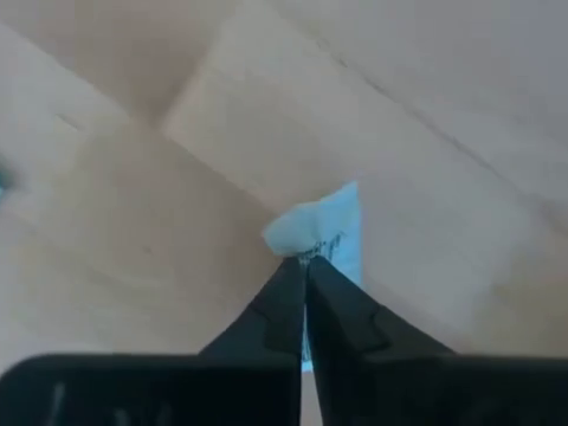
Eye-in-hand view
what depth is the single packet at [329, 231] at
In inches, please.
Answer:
Roughly 4.5 in.
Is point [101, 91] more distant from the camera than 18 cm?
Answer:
No.
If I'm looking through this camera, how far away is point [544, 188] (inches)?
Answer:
Around 4.5 in.
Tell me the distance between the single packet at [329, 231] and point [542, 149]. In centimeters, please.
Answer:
About 6.4 cm apart.
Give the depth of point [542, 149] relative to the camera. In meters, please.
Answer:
Point [542, 149] sits about 0.112 m away.
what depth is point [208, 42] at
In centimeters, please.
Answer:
Depth: 10.2 cm.
